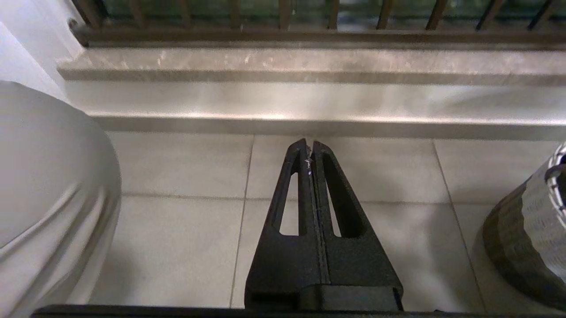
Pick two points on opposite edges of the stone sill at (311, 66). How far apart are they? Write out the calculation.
Physical size ≈ 9.5 cm
Edges: (311, 82), (312, 48)
Size in the image = √((312 − 311)² + (82 − 48)²) = 34 px
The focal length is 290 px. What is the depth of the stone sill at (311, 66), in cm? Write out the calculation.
Depth = focal length × physical size ÷ size in the image = 290 × 9.5 ÷ 34 = 81.0 cm
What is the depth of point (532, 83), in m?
0.737
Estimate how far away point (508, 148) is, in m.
0.907
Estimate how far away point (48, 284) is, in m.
0.185
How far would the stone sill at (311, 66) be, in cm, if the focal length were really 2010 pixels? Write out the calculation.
Depth = focal length × physical size ÷ size in the image = 2010 × 9.5 ÷ 34 = 561.6 cm
